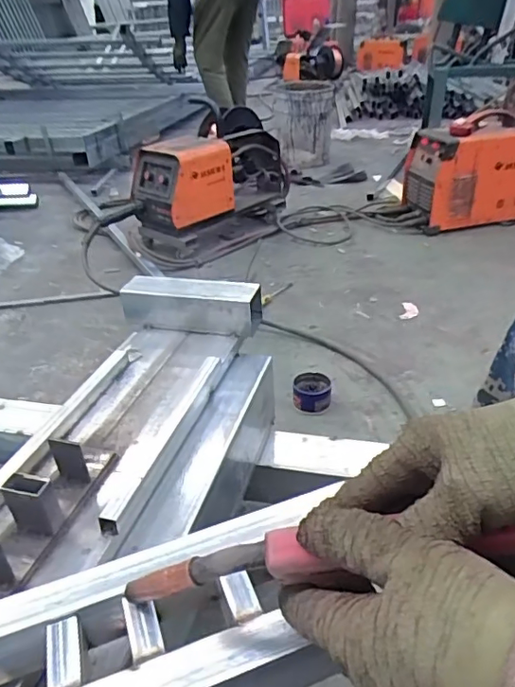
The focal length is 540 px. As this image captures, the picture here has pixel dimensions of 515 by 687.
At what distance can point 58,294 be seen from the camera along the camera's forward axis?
1490 mm

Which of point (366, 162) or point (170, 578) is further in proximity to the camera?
point (366, 162)

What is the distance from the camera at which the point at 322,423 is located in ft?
3.386

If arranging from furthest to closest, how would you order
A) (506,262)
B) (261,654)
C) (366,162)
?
(366,162) > (506,262) > (261,654)

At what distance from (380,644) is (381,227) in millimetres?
1757

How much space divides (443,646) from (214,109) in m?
1.685

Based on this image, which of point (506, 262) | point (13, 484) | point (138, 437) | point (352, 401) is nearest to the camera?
point (13, 484)

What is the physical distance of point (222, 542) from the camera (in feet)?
1.317

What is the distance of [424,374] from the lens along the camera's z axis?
1170mm

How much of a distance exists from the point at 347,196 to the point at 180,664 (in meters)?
1.989

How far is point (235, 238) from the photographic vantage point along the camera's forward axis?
173.4cm

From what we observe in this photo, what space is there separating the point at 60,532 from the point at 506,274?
1459 millimetres

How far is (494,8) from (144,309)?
2055 mm

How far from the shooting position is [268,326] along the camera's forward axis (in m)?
1.326

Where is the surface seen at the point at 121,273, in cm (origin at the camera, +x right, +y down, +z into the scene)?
(-39.4, -20.2, 157.3)

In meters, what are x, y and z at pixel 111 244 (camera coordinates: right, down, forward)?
(-0.465, -0.315, 1.723)

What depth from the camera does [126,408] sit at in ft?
2.142

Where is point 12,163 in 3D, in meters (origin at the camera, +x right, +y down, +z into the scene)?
(-0.993, -0.732, 2.199)

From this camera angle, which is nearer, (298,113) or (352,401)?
(352,401)

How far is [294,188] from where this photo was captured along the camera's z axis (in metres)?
2.129

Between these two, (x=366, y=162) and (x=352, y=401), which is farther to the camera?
(x=366, y=162)

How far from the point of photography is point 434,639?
0.711 ft

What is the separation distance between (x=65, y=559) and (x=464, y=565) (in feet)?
1.190
